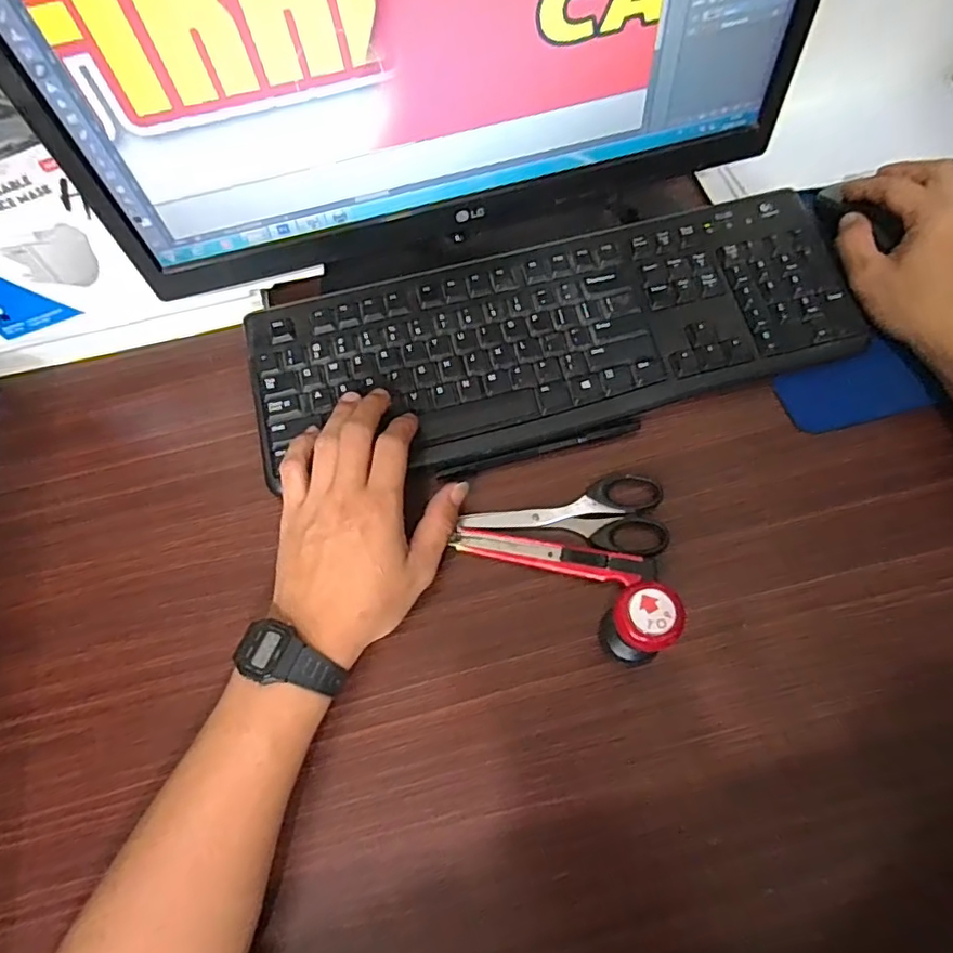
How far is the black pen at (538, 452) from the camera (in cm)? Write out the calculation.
Opposite edges: (436, 479), (640, 423)
Physical span across the line of sight ≈ 14.9 cm
Apparent span = sqrt((640 - 436)^2 + (479 - 423)^2) = 212 px
Focal length ≈ 610 px
Distance from the camera = focal length * physical span / apparent span = 610 * 14.9 / 212 = 42.9 cm
